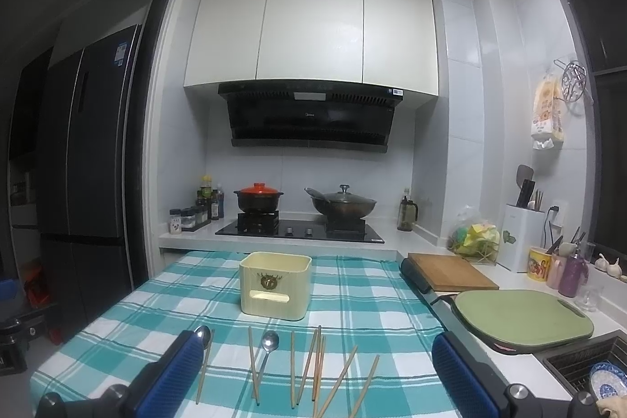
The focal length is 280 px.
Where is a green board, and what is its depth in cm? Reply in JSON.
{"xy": [525, 321], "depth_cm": 48.1}
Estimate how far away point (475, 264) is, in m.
0.939
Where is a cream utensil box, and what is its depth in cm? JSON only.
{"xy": [274, 280], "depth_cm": 61.4}
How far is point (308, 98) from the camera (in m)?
1.238
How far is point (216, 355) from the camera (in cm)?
47.9
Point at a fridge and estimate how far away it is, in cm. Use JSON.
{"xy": [96, 239], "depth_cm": 103.5}
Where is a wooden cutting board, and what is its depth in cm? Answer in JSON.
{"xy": [447, 272], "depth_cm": 78.1}
